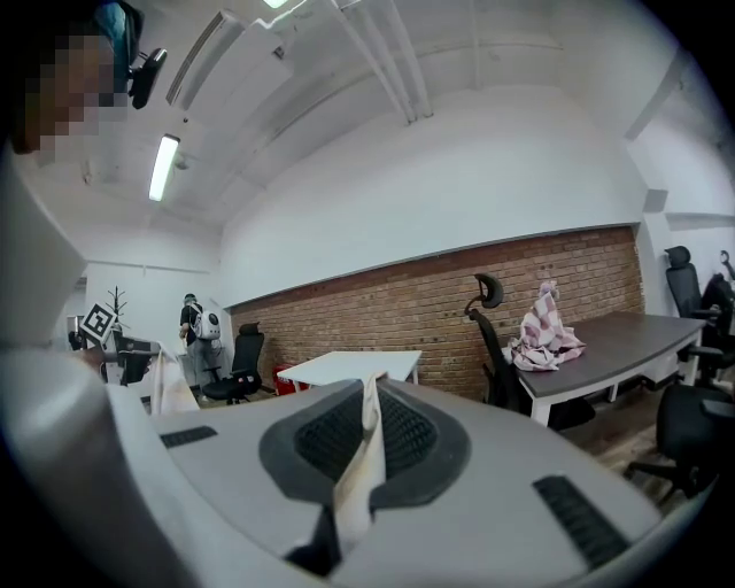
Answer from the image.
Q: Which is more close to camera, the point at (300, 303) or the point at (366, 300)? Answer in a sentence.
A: In this photo, of the point at (300, 303) and the point at (366, 300), the one closer to the camera is the point at (366, 300).
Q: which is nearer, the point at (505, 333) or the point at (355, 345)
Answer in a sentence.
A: Weighing the point at (505, 333) against the point at (355, 345) for camera distance, the nearer is the point at (505, 333).
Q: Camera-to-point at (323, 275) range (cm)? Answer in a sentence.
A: The camera sees the point at (323, 275) at a depth of 165 cm.
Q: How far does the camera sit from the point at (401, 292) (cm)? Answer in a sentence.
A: Judging by eye, the point at (401, 292) is 146 cm from the camera.
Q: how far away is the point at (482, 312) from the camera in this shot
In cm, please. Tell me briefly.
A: The depth of the point at (482, 312) is 118 cm.
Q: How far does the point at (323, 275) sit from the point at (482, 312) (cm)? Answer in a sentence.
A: The point at (482, 312) and the point at (323, 275) sit about 142 cm from each other.
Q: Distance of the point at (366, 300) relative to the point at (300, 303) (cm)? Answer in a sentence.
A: The 3D distance between the point at (300, 303) and the point at (366, 300) comes to 89 cm.
